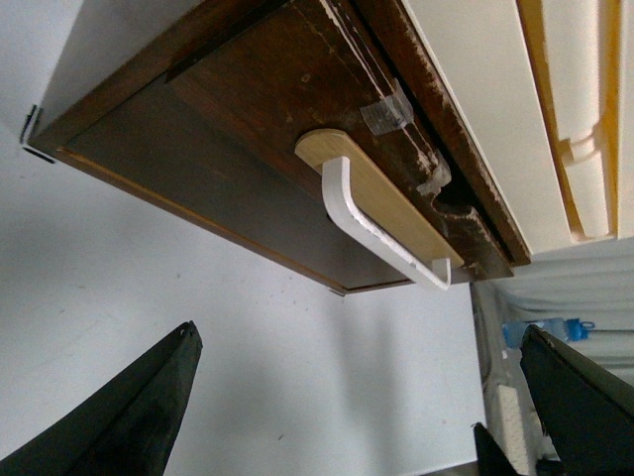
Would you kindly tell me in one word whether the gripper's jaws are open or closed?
Open
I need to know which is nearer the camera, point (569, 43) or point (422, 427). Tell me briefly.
Depth-wise, of point (569, 43) and point (422, 427), the nearer is point (569, 43).
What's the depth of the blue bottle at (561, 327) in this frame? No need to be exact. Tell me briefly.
The camera sees the blue bottle at (561, 327) at a depth of 115 centimetres.
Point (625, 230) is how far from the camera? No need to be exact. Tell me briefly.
Along the camera's viewing axis, point (625, 230) is 30 centimetres out.
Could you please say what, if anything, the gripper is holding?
The gripper is not holding anything.
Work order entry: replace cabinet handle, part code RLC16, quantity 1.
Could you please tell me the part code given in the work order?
RLC16
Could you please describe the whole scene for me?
The view looks down past two dark gripper fingers at a pale, scuffed surface. A dark brown wooden piece with worn edges and a white handle on a light wood-coloured backing fills much of the upper middle. White panels with yellowish edges are at the upper right, with a blue item and pale grey fabric or sheeting further back.
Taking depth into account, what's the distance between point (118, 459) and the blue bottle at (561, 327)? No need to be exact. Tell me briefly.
A string stretched from point (118, 459) to the blue bottle at (561, 327) would measure 134 centimetres.
